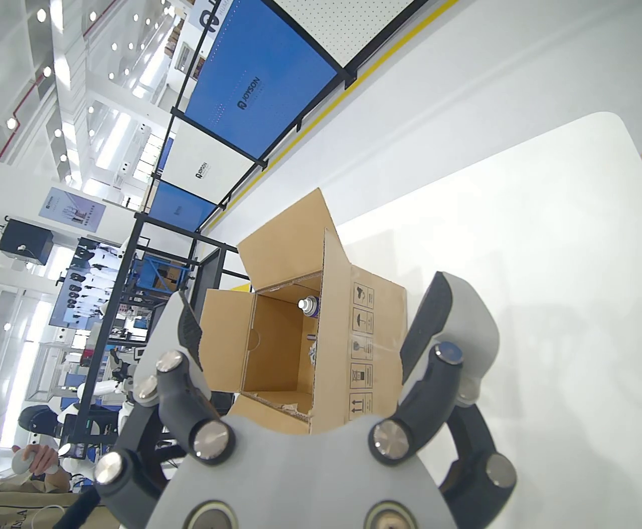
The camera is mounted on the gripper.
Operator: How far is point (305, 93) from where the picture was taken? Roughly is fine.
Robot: Around 2.2 m
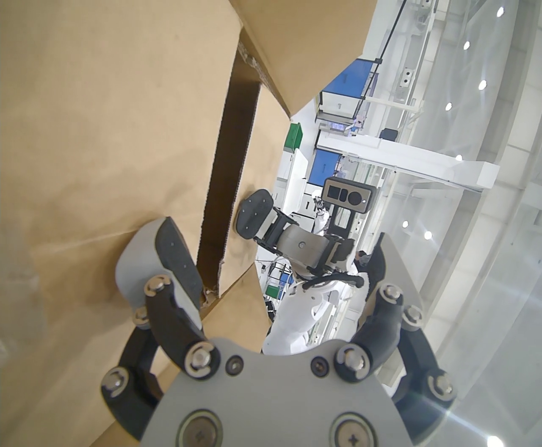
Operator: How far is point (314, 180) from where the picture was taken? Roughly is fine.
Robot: Around 6.5 m
